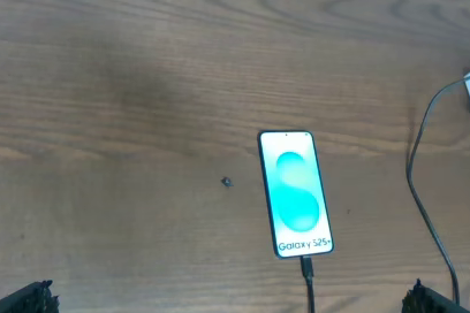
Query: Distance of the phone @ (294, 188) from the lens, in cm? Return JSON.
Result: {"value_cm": 46.7}
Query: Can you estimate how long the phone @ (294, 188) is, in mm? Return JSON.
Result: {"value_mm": 158}
